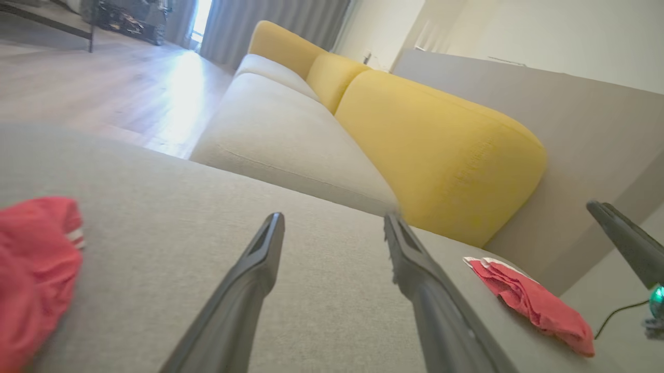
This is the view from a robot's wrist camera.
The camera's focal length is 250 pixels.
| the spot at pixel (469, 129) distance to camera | 678 mm |
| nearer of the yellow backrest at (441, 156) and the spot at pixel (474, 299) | the spot at pixel (474, 299) |
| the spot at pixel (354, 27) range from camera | 2743 mm |
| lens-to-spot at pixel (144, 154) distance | 335 mm |
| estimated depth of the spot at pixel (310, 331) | 215 mm |
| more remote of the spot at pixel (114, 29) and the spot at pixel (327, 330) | the spot at pixel (114, 29) |
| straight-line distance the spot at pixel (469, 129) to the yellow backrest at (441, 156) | 99 mm |
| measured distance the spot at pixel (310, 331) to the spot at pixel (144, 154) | 315 mm |
